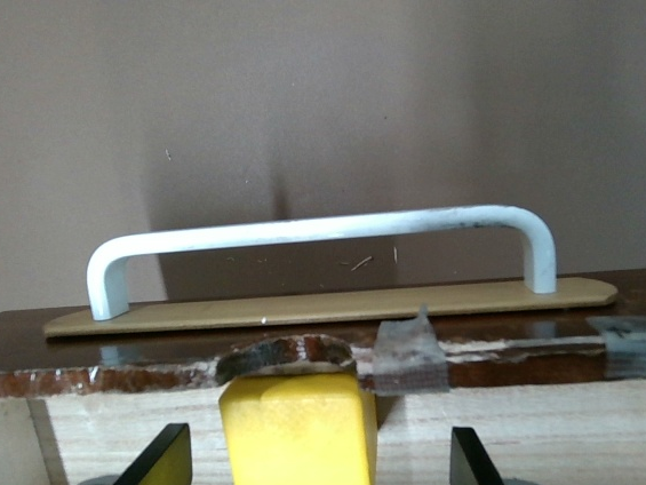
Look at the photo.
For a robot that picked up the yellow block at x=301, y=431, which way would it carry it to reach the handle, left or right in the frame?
Left.
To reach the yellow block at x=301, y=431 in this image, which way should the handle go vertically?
Down.
